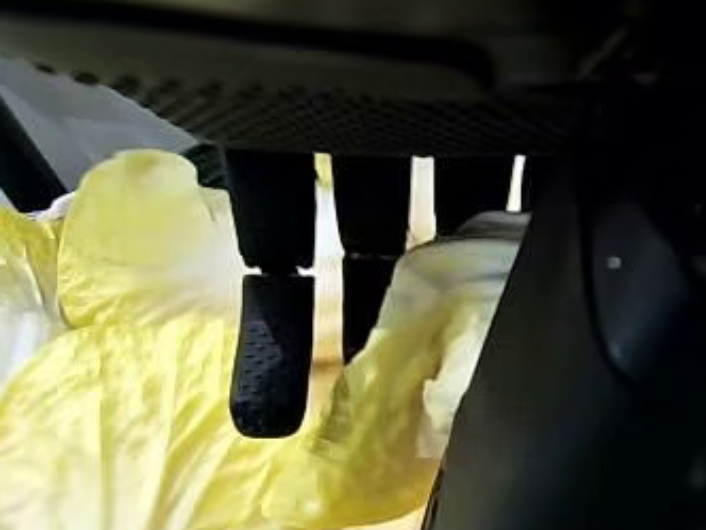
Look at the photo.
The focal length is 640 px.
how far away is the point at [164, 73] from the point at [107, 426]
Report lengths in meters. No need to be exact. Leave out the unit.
0.16
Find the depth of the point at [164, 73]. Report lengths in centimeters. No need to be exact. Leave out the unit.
6
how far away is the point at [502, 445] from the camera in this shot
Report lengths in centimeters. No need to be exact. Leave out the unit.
7
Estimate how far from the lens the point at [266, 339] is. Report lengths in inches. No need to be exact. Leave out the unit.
5
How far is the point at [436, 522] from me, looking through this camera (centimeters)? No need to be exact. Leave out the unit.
8
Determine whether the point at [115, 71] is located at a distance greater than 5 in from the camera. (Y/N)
N.
